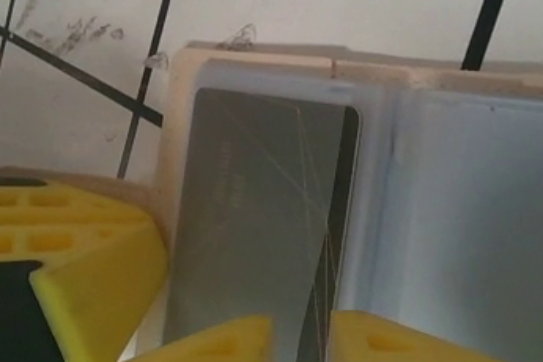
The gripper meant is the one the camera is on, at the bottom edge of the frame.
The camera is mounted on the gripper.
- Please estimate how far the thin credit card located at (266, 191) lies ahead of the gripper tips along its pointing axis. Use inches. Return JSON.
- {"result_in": 2.1}
